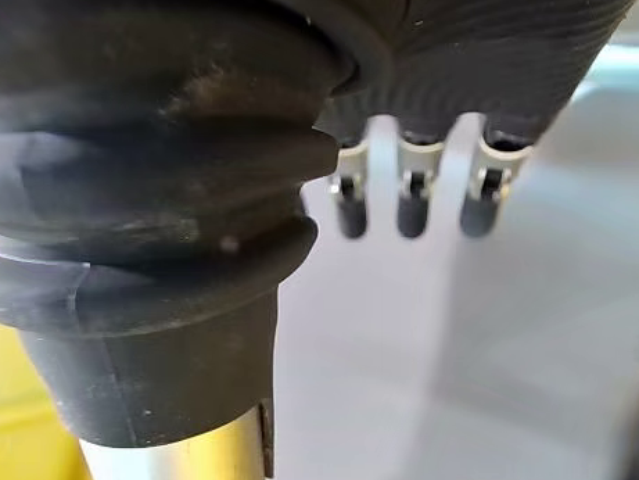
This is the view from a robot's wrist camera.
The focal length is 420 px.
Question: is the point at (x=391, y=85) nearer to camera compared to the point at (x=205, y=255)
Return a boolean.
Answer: False

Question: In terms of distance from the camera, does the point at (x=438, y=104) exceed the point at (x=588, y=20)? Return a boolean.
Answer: True

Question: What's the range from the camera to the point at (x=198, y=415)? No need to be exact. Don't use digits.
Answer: Seven centimetres.

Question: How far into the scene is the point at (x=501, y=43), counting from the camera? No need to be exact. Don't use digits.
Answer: Seven centimetres.

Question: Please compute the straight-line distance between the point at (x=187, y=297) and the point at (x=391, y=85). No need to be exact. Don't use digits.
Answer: Six centimetres.

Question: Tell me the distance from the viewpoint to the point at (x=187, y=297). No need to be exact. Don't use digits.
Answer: Six centimetres.

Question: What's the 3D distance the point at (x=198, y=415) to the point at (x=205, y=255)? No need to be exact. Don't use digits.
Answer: Three centimetres.

